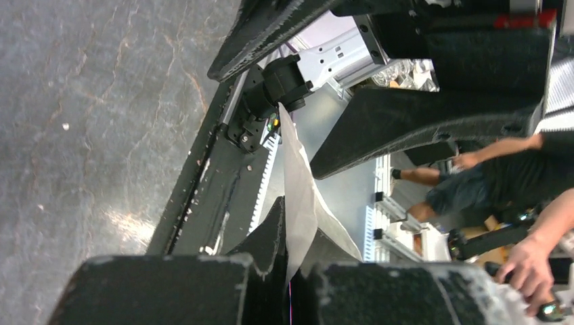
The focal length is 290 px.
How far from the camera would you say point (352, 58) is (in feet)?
1.51

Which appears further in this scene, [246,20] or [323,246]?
[246,20]

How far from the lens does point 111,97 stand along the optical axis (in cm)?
39.7

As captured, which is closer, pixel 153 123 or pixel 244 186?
pixel 153 123

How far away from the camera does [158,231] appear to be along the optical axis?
0.40 m

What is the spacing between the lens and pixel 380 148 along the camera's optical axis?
168 millimetres

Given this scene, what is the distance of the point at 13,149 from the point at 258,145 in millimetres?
343

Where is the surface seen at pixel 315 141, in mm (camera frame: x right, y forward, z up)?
(58, 709, 53)

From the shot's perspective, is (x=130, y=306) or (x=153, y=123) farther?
(x=153, y=123)

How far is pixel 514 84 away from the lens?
0.14 metres

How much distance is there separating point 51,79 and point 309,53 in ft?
1.13

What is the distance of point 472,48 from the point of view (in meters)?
0.14

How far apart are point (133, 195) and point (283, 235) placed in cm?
36.0

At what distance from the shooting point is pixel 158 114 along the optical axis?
1.446ft

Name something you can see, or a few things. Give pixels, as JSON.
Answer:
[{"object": "paper", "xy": [298, 196]}]

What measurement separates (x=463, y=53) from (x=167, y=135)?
1.335ft

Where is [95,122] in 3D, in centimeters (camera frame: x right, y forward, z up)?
(-25.4, 37.6, 5.3)

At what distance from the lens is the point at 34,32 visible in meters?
0.35
